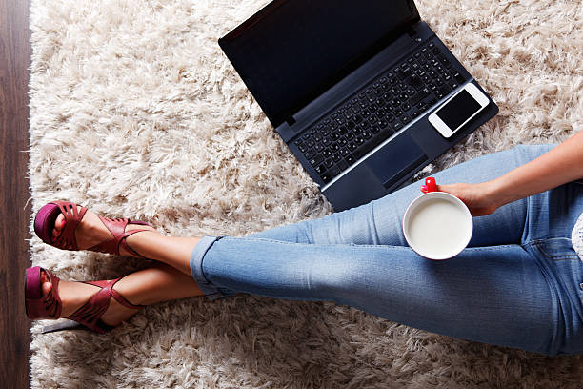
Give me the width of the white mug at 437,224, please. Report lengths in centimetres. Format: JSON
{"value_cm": 10.4}
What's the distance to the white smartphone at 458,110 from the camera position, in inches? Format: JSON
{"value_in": 44.2}
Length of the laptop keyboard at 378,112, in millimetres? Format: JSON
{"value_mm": 337}
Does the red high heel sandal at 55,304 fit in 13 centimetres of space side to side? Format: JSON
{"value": true}
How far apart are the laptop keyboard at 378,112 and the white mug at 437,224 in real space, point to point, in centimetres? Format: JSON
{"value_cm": 34.3}
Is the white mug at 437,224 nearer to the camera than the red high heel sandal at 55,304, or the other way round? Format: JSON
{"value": "white mug"}
